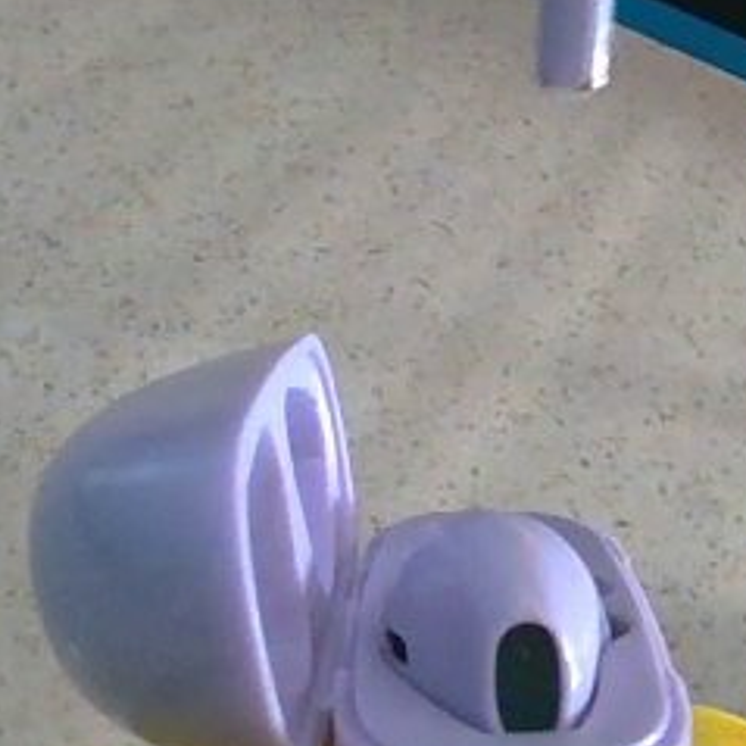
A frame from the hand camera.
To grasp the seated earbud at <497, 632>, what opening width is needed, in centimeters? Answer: I'd estimate 1.2 centimeters.
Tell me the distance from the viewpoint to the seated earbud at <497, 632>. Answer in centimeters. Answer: The depth is 6.3 centimeters.
